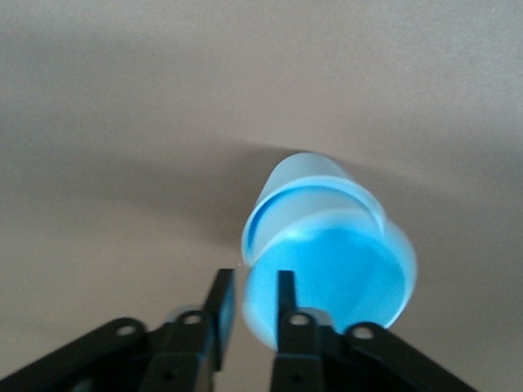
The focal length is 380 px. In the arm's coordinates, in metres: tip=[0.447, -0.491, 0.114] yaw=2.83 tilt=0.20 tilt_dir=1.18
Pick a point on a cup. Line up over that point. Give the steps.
Cup: pixel (315, 225)
Where the gripper would land: (255, 305)
Gap right in the image ≈ 0.027 m
Gap up in the image ≈ 0.033 m
Image right, in the arm's axes = (cos(yaw), sin(yaw)) = (cos(2.83), sin(2.83)) = (-0.952, 0.307)
Image up, in the arm's axes = (-sin(yaw), cos(yaw)) = (-0.307, -0.952)
Move = gap right * image right + gap up * image up = 0.027 * (-0.952, 0.307) + 0.033 * (-0.307, -0.952) = (-0.036, -0.023) m
Target = tip + move = (0.447, -0.491) + (-0.036, -0.023) = (0.411, -0.514) m
Distance to move = sqrt((-0.036)^2 + (-0.023)^2) = 0.043 m
Lined up to begin with (within 0.02 m)? 0.043 >= 0.02, so no
